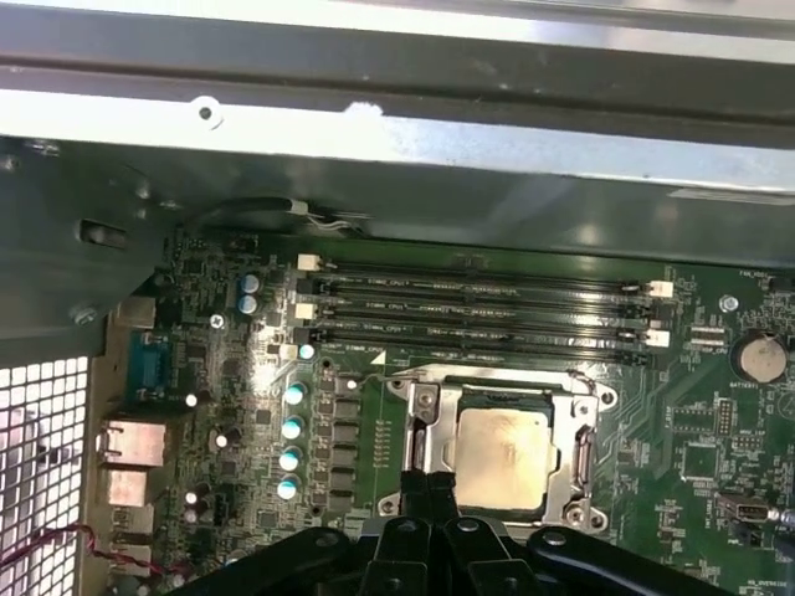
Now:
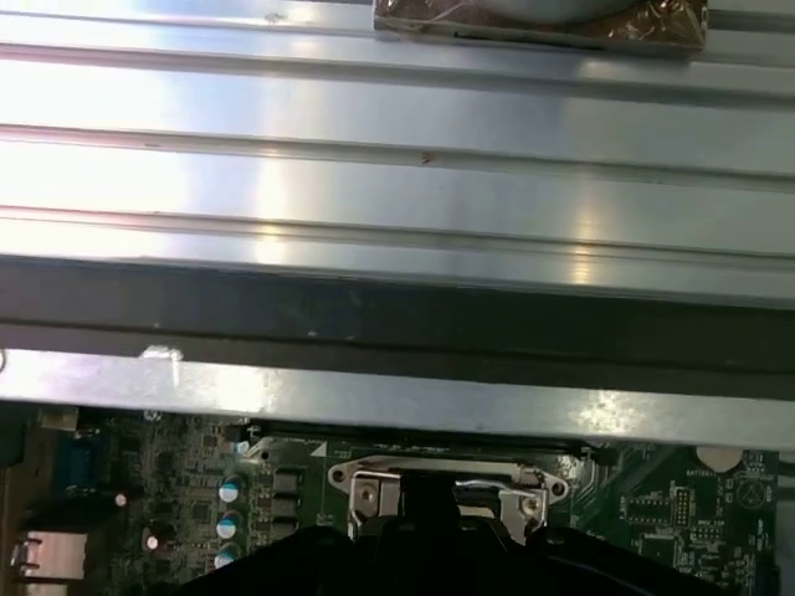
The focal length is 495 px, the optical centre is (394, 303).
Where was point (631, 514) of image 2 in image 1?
[676, 423]
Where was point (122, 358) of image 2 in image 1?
[328, 113]
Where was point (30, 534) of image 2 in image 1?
[112, 423]
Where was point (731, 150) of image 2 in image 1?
hidden
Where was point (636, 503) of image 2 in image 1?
[681, 413]
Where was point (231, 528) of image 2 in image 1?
[295, 429]
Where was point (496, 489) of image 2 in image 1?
[549, 395]
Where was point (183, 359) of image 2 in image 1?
[382, 114]
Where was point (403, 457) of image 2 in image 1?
[459, 365]
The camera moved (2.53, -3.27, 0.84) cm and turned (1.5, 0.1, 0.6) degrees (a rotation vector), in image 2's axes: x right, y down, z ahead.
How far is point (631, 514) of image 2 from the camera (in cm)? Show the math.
In image 1: (676, 423)
Lens distortion: small
With the camera's turn undone = (676, 423) rotated by (-1.5, -0.1, -0.6) degrees = (678, 434)
Parallax in y = 434 − 514 = -80 px
Pixels from centre = 434 − 303 = 131 px
Depth = (focal length × move down − pixels from centre × move ahead) / parallax = (495 × (-3.27) − 131 × 0.84) / (-80) = (-1618.65 − 110.04) / (-80) = -1728.69 / (-80) = 21.6 cm
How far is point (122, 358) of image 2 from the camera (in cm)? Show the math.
In image 1: (328, 113)
Lens distortion: small
With the camera's turn undone = (328, 113) rotated by (-1.5, -0.1, -0.6) degrees = (326, 128)
Parallax in y = 128 − 358 = -230 px
Pixels from centre = 128 − 303 = -175 px
Depth = (focal length × move down − pixels from centre × move ahead) / parallax = (495 × (-3.27) − (-175) × 0.84) / (-230) = (-1618.65 − (-147)) / (-230) = -1471.65 / (-230) = 6.4 cm
